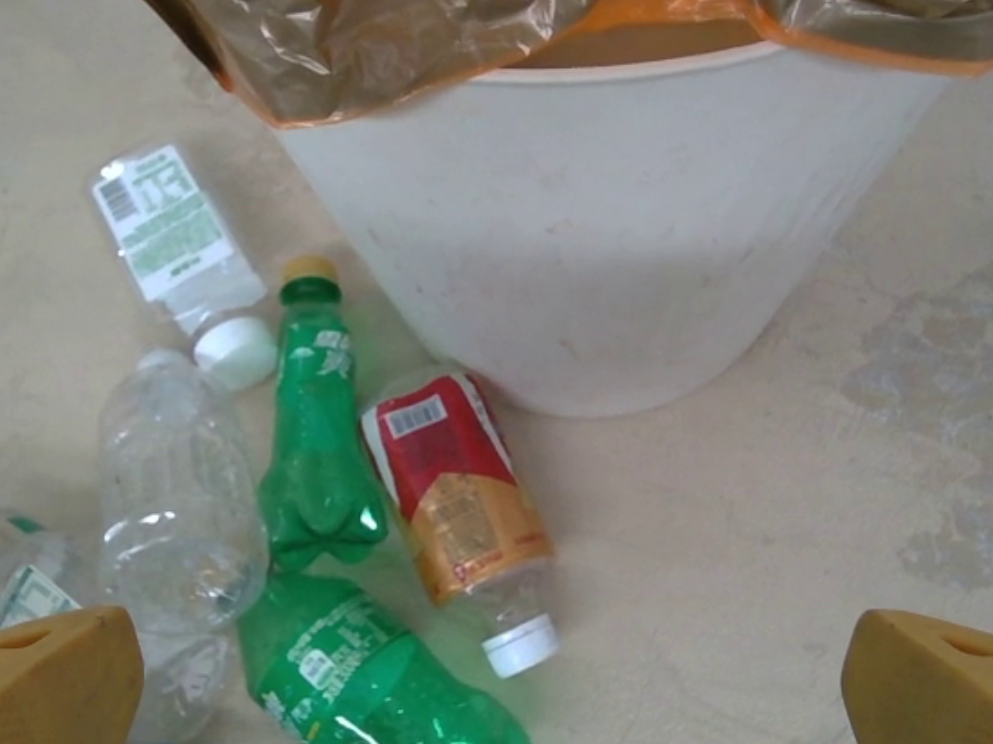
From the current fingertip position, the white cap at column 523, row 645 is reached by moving 0.01 m right, 0.15 m down and 0.14 m forward.
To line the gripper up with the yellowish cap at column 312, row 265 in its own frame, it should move 0.09 m left and 0.04 m down.
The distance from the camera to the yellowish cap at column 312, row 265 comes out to 0.37 m.
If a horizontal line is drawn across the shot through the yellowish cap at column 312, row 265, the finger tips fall below it.
